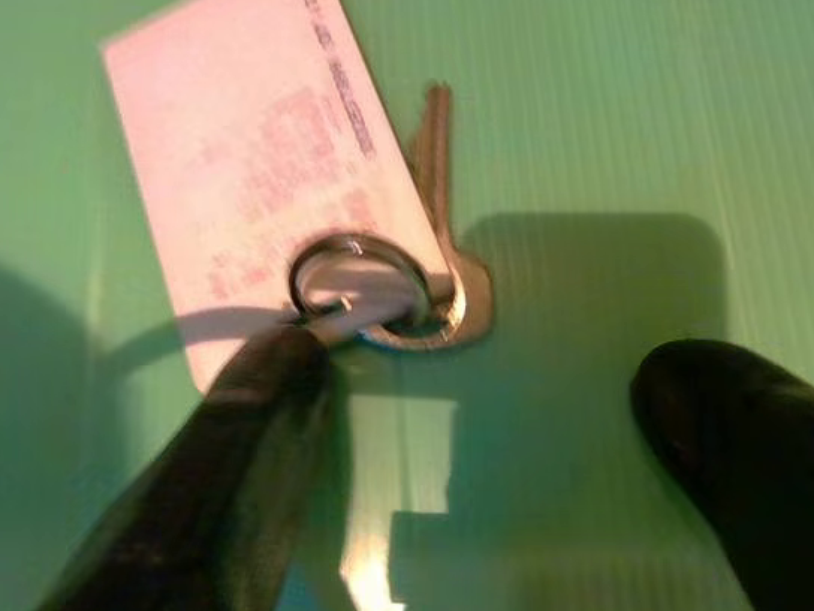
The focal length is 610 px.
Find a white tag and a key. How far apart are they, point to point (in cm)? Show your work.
White tag: at (264, 147), depth ≈ 11.1 cm
Key: at (460, 319), depth ≈ 10.4 cm
Gap in the image plane ≈ 4.8 cm
Depth gap = 11.1 - 10.4 = 0.7 cm
Distance = √(gap in the image plane² + depth gap²) = √(4.8² + 0.7²) = 4.9 cm
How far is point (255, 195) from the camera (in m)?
0.109
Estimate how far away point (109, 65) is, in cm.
12.1
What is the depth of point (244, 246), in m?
0.108
